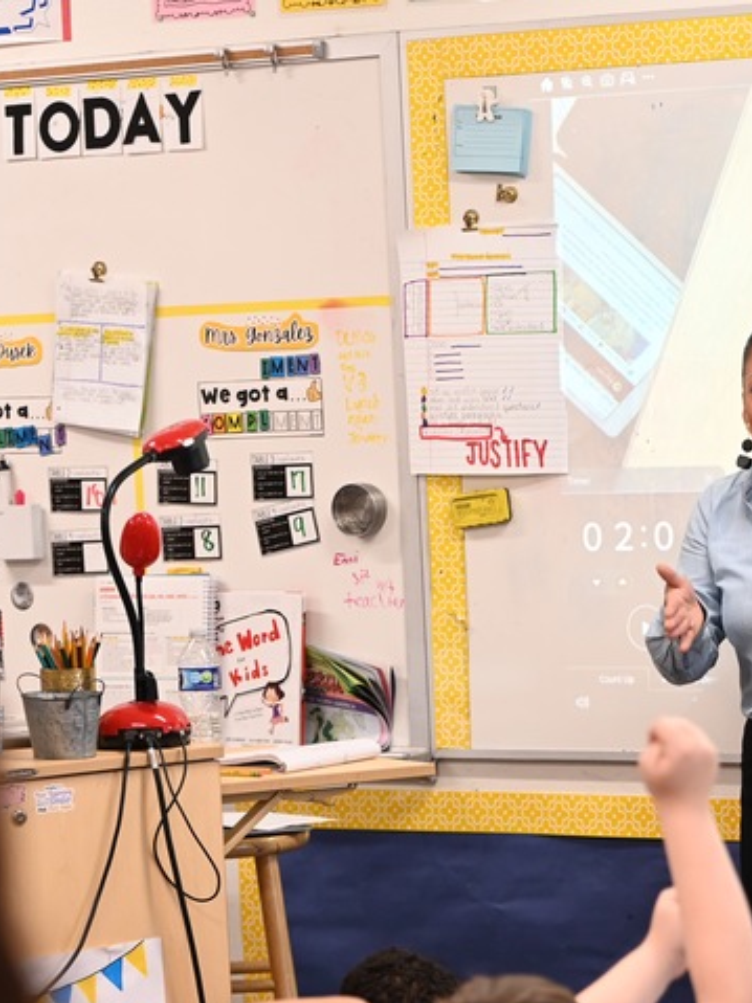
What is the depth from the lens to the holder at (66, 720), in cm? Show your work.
Edges: (24, 714), (101, 714)
Physical size parallel to the image plane ≈ 11.6 cm
Apparent size = 101 - 24 = 77 px
Focal length ≈ 4160 px
Depth = focal length * physical size / apparent size = 4160 * 11.6 / 77 = 626.7 cm
